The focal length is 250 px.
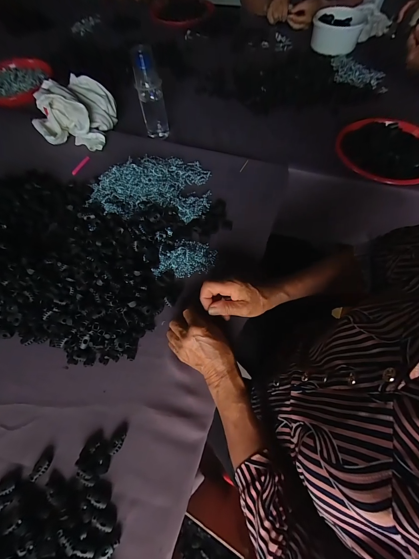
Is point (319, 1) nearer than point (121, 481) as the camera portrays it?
No

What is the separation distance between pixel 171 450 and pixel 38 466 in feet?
0.584

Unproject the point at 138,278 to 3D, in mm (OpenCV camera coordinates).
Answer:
(-125, -1, 446)

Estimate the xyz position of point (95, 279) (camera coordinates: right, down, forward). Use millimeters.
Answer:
(-193, 1, 425)

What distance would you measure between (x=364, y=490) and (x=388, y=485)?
1.9cm

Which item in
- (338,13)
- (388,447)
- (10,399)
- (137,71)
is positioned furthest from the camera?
(338,13)

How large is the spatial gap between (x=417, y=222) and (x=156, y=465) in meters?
0.800

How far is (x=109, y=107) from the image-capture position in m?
0.680

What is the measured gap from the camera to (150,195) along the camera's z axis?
0.549 metres

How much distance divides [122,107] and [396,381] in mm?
1126

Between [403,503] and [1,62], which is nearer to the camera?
[403,503]

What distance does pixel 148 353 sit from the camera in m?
0.400

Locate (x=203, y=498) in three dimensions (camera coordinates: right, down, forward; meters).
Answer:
(-0.015, 0.516, 0.588)

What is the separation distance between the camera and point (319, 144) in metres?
0.748

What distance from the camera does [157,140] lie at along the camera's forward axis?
0.672 metres

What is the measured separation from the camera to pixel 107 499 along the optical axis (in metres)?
0.314

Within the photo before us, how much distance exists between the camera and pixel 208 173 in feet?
1.952

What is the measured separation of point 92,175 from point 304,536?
71.0cm

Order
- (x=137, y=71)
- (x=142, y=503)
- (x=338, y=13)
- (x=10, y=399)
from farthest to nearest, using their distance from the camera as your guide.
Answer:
(x=338, y=13)
(x=137, y=71)
(x=10, y=399)
(x=142, y=503)

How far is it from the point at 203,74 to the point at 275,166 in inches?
20.02

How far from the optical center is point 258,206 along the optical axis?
0.553 meters

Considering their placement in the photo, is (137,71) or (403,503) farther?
(137,71)

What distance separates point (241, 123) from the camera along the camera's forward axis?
74.1 centimetres
